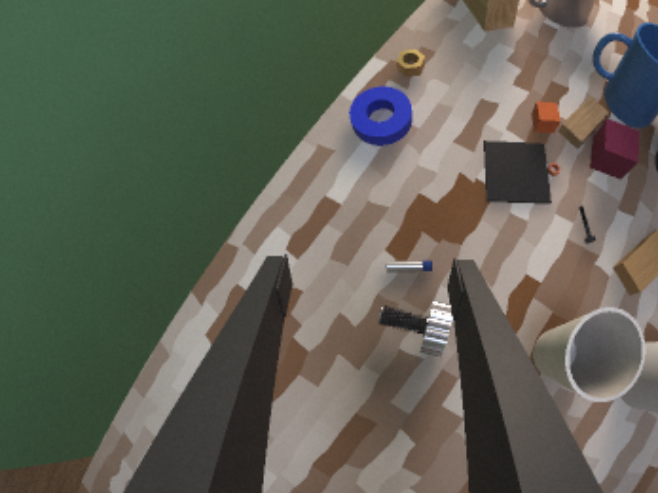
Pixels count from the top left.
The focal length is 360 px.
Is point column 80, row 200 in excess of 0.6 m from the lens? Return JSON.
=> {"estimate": false}
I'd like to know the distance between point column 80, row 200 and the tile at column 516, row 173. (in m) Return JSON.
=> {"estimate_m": 0.582}
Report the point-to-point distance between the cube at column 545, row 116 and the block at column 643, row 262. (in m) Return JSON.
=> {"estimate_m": 0.191}
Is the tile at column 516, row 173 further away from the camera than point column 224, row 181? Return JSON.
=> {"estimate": false}
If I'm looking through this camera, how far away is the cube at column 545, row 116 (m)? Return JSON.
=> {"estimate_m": 0.323}
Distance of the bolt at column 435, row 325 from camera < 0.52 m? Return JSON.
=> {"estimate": true}
